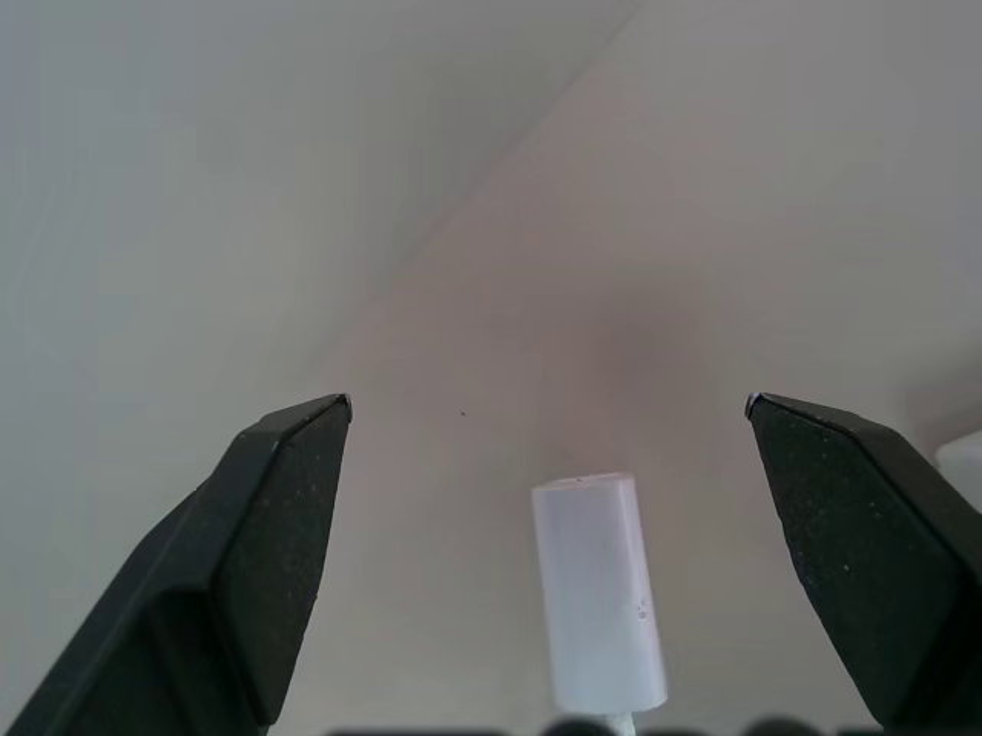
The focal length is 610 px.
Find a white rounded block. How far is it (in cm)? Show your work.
Pixel: (599, 592)
Endpoints: (545, 613), (652, 600)
Size in the image = √((652 - 545)² + (613 - 600)²) = 108 px
True size ≈ 2.2 cm
Distance = focal length · true size / size in the image = 610 · 2.2 / 108 = 12.4 cm
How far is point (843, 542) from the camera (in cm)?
7.6
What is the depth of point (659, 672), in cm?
12.1
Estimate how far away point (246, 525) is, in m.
0.062
